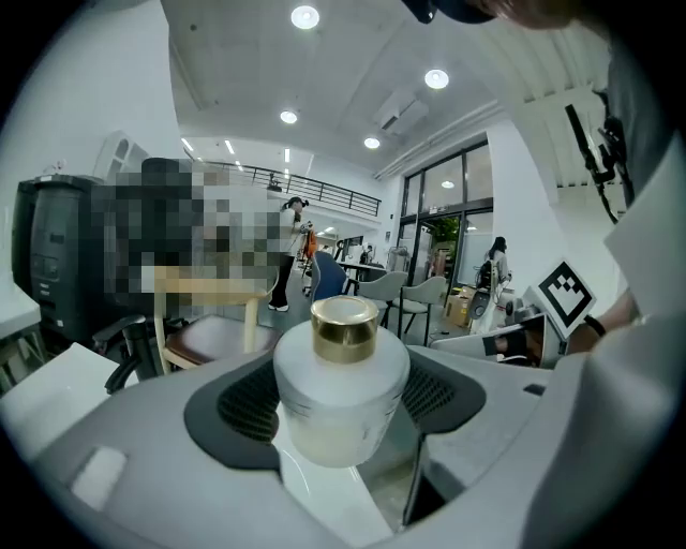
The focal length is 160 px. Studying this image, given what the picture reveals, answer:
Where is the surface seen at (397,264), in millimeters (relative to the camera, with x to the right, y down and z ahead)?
(1771, -256, 5029)

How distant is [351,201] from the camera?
232.27 inches

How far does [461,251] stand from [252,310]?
15.309ft

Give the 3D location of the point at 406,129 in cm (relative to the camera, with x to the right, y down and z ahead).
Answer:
(208.7, -460.6, 399.6)

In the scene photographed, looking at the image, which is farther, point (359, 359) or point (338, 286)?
point (338, 286)

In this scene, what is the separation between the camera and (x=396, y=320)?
2384 millimetres

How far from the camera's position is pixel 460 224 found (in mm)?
3605

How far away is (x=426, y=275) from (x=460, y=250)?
1654 mm

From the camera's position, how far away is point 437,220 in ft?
14.760

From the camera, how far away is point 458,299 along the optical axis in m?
2.613

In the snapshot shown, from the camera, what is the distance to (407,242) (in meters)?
5.415

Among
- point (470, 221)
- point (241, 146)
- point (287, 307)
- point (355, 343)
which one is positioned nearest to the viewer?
point (355, 343)

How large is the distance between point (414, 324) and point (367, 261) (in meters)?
4.138

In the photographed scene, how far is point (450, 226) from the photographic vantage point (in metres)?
4.227

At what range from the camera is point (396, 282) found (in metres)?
1.355

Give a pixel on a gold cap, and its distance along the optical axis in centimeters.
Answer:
(345,325), 5.7 centimeters

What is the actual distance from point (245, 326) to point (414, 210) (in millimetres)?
6072

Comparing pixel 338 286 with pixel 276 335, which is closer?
pixel 276 335
